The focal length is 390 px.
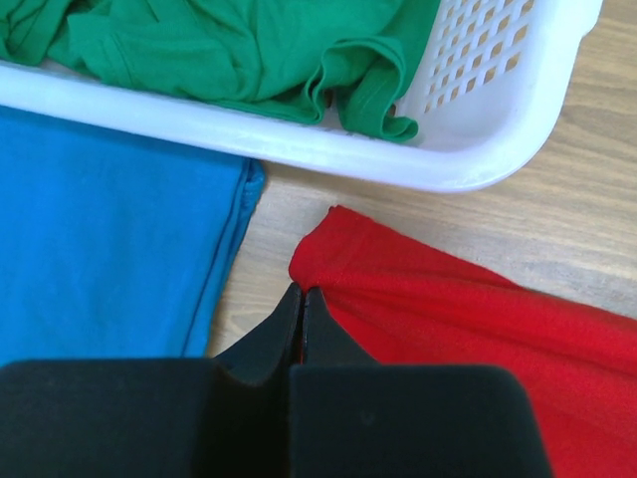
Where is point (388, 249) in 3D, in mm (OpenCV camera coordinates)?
(38, 3, 221)

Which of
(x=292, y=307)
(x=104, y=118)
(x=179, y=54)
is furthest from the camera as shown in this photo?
(x=179, y=54)

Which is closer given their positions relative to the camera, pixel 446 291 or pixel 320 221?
pixel 446 291

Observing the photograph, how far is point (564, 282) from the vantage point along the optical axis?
0.770ft

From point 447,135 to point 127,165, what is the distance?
175 mm

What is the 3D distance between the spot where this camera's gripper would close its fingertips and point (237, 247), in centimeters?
10.1

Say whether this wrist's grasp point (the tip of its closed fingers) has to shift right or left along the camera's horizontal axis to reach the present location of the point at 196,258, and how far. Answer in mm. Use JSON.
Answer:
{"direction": "left", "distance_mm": 65}

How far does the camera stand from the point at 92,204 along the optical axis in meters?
0.224

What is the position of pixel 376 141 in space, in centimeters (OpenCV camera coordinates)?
(1.9, -3.6, 13.6)

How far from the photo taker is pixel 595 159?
230 mm

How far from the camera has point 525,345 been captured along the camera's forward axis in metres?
0.213

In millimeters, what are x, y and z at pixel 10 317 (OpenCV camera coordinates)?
(-182, 43, 226)

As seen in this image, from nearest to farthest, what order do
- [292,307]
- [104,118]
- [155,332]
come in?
1. [292,307]
2. [104,118]
3. [155,332]

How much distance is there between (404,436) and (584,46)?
0.280 meters

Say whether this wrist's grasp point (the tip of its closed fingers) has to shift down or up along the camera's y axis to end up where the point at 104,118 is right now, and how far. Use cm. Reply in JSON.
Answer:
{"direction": "up", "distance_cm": 6.4}

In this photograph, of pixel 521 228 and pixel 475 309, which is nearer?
pixel 475 309

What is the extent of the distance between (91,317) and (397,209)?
0.627 feet

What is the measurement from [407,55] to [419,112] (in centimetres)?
3.3

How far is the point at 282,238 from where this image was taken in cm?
24.2

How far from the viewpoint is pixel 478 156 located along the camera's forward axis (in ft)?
0.441

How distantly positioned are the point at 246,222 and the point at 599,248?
0.214m

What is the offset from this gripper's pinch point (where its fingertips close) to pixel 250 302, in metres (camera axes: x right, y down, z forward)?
(-0.038, 0.018, 0.096)

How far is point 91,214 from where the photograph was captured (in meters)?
0.224

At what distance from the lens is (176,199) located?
22.3 centimetres

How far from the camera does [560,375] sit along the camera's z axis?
0.212m

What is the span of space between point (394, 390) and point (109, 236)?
9.10 inches

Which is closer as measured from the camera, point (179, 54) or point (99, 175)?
point (179, 54)
